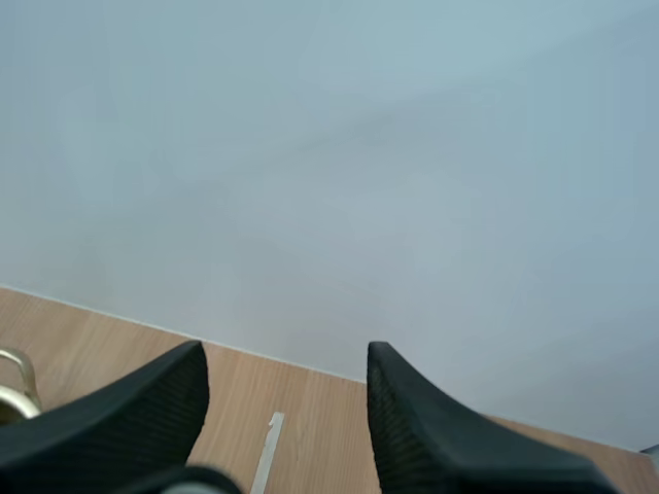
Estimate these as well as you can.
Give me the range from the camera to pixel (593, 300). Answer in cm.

30.1cm from the camera.

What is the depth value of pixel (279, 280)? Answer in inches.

Somewhere near 14.1in.

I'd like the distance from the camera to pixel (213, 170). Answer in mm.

Roughly 281mm.

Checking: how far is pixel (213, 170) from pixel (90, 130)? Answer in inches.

The distance is about 3.5in.

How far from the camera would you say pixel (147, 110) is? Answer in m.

Somewhere near 0.255m.

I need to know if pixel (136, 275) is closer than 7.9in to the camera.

no

